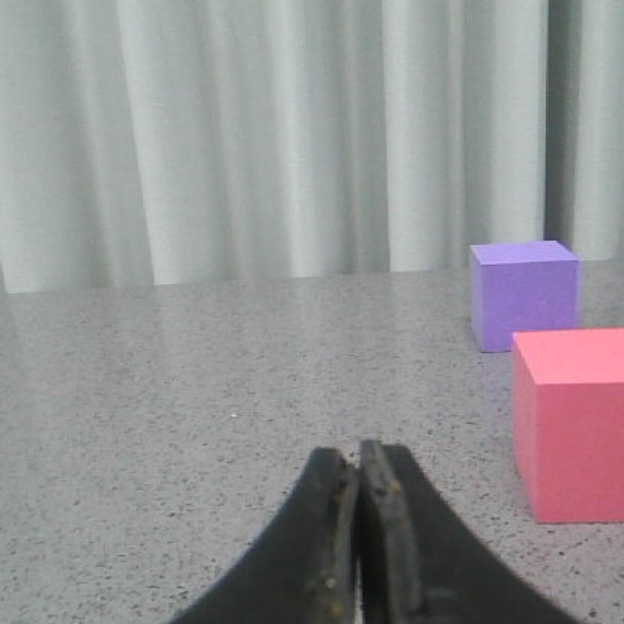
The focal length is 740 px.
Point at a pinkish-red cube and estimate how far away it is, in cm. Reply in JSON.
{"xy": [603, 397], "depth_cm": 27.6}
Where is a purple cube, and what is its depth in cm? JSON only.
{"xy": [524, 289], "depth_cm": 47.1}
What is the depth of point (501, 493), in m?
0.318
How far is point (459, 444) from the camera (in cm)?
36.4
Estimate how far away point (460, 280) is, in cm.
66.5
